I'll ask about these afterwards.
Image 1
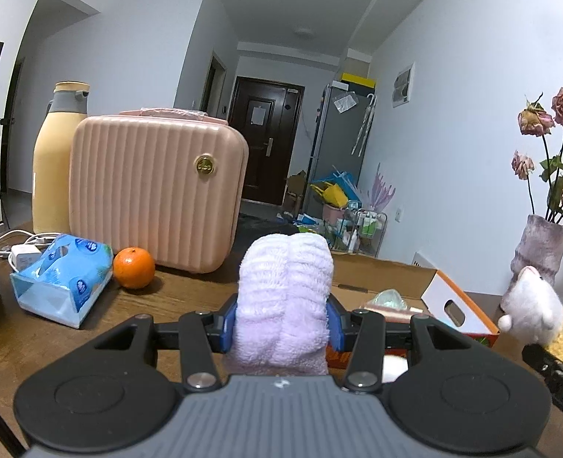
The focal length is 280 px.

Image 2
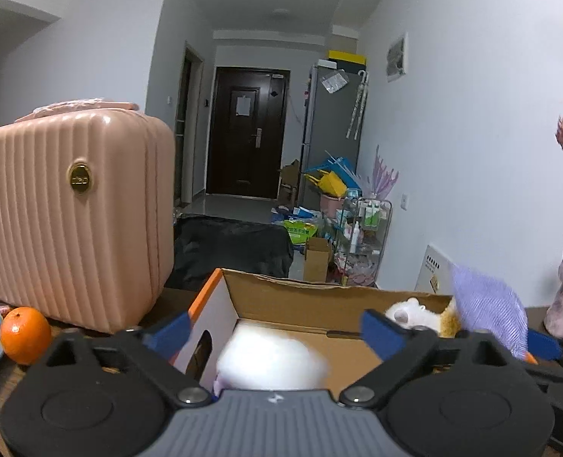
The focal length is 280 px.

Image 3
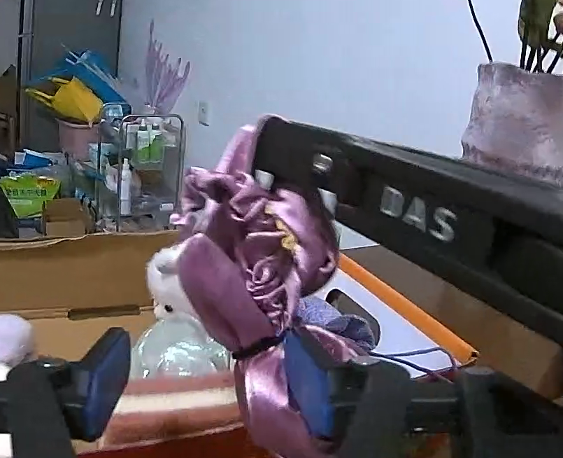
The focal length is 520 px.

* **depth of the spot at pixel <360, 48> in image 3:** 1.08 meters
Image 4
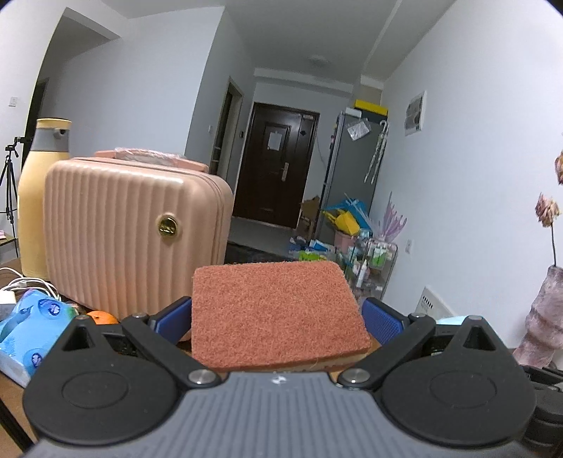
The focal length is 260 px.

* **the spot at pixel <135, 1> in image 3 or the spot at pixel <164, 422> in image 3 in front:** the spot at pixel <164, 422> in image 3
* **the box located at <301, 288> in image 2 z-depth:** 0.31 meters
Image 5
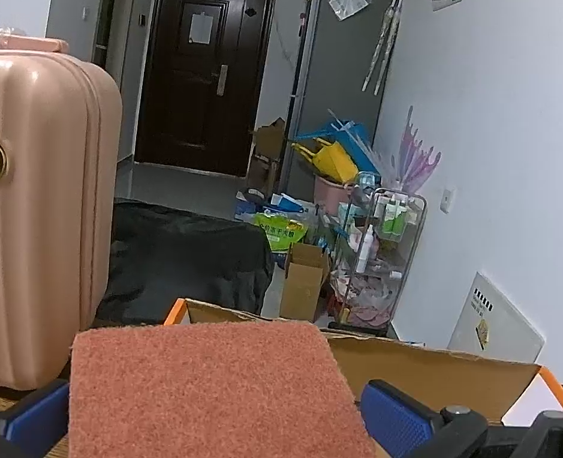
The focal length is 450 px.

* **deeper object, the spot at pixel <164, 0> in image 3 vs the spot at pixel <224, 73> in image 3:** the spot at pixel <164, 0> in image 3
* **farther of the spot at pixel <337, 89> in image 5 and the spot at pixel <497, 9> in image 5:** the spot at pixel <337, 89> in image 5
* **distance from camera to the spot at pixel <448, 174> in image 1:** 1.22 meters
